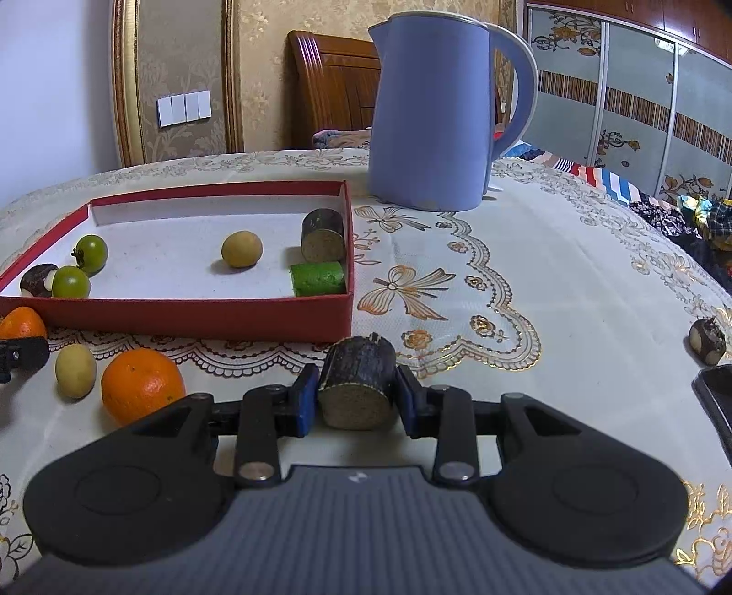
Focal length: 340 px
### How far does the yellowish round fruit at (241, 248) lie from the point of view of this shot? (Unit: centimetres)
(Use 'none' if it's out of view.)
23.9

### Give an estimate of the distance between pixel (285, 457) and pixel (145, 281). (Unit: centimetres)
18.9

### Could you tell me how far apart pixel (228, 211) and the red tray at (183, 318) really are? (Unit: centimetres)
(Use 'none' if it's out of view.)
19.0

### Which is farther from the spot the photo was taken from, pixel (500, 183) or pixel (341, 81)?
pixel (341, 81)

